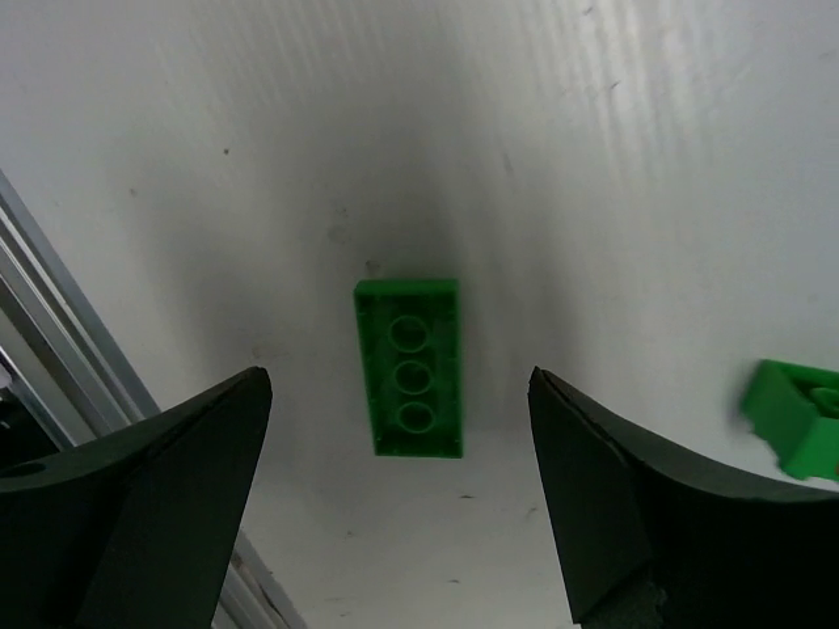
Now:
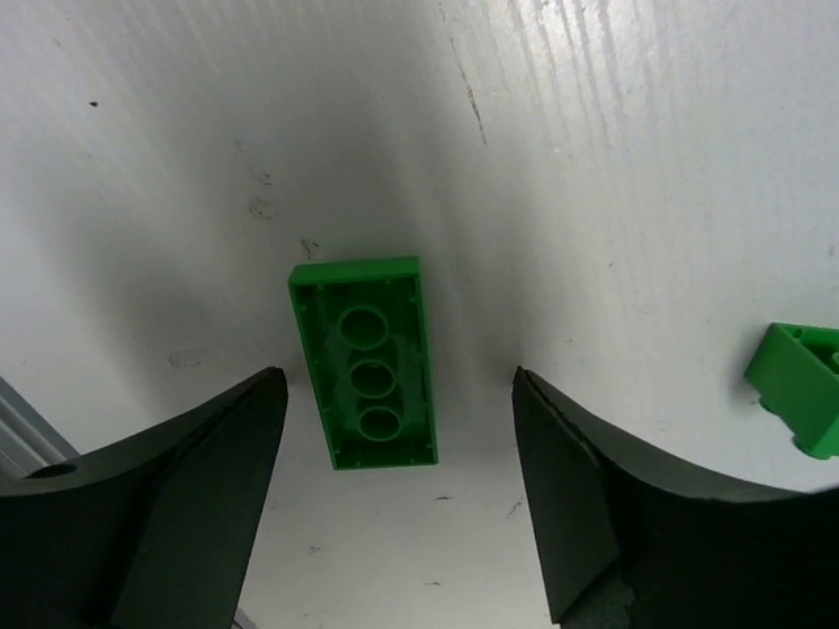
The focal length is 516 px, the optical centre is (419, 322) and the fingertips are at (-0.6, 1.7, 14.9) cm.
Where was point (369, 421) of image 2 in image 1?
[407, 414]
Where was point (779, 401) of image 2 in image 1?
[767, 428]
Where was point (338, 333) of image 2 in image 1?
[389, 337]
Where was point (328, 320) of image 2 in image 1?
[381, 325]
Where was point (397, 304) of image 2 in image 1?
[438, 316]
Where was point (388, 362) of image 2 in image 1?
[427, 364]
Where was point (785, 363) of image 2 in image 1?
[774, 395]
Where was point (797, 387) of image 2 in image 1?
[782, 415]
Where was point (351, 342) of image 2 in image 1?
[398, 345]
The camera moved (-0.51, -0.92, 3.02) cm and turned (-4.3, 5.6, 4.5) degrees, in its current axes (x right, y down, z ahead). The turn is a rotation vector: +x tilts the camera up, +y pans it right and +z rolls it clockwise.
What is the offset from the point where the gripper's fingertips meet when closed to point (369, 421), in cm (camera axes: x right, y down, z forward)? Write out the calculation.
Match in image 1: (407, 414)
Lens distortion: small
Corrected for the turn = (407, 414) rotated by (4.3, -5.6, -4.5) degrees = (362, 378)
Shift in y = 378 − 421 = -43 px
Pixels from centre = 378 − 322 = 56 px
Depth = (focal length × move down − pixels from centre × move ahead) / shift = (516 × (-0.92) − 56 × 3.02) / (-43) = (-474.72 − 169.12) / (-43) = -643.84 / (-43) = 15.0 cm
Right of the camera = (x − centre x) × depth / focal length = (369 − 419) × 15.0 / 516 = -1.5 cm
Down from the camera = (y − centre y) × depth / focal length = (421 − 322) × 15.0 / 516 = 2.9 cm
From the fingertips = (right, down, depth) − fingertips = (-1.5, 2.9, 15.0) − (-0.6, 1.7, 14.9) = (-0.9, 1.2, 0.1) cm
Between the fingers? yes
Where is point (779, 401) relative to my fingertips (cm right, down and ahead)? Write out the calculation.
Match in image 1: (767, 428)
Lens distortion: small
Corrected for the turn = (767, 428) rotated by (4.3, -5.6, -4.5) degrees = (700, 360)
Shift in x = 700 − 779 = -79 px
Pixels from centre = 700 − 419 = 281 px
Depth = (focal length × move right − pixels from centre × move ahead) / shift = (516 × (-0.51) − 281 × 3.02) / (-79) = (-263.16 − 848.62) / (-79) = -1111.78 / (-79) = 14.1 cm
Right of the camera ≈ 10.0 cm
Down from the camera ≈ 2.2 cm
From the fingertips = (right, down, depth) − fingertips = (10.0, 2.2, 14.1) − (-0.6, 1.7, 14.9) = (10.6, 0.5, -0.8) cm
Between the fingers? no
